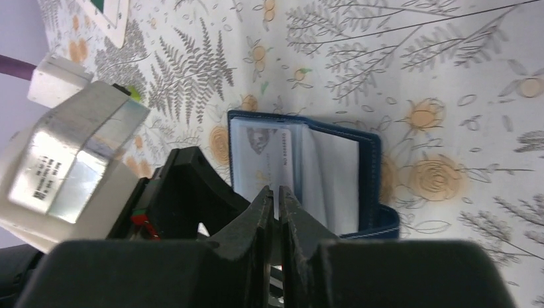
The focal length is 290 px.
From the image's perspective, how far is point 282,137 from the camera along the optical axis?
0.216 meters

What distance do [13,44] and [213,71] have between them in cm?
55.9

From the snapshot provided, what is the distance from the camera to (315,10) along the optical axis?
0.192 m

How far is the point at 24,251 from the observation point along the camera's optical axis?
163 millimetres

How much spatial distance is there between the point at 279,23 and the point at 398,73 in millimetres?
95

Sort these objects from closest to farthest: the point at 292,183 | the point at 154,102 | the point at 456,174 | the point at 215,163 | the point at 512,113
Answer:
the point at 512,113, the point at 456,174, the point at 292,183, the point at 215,163, the point at 154,102

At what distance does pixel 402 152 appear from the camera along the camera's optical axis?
177mm

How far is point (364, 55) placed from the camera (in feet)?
0.586

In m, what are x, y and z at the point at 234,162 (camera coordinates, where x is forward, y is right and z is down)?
(0.259, -0.033, 0.008)

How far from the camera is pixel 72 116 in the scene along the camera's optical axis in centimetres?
9.2

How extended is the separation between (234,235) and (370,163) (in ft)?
0.415

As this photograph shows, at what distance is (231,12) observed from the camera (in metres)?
0.239

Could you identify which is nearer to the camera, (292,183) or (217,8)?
(292,183)

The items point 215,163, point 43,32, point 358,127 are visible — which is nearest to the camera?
point 358,127

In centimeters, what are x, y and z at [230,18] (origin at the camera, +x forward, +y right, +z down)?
(24.1, -3.5, -11.4)

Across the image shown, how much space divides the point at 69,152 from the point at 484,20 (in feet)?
0.610

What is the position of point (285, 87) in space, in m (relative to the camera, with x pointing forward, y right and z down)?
(0.222, 0.010, -0.052)

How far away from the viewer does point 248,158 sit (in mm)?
244

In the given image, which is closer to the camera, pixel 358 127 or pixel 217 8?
pixel 358 127

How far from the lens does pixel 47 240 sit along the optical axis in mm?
100

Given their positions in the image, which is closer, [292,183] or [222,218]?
[222,218]

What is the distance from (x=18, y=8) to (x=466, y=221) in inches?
31.48
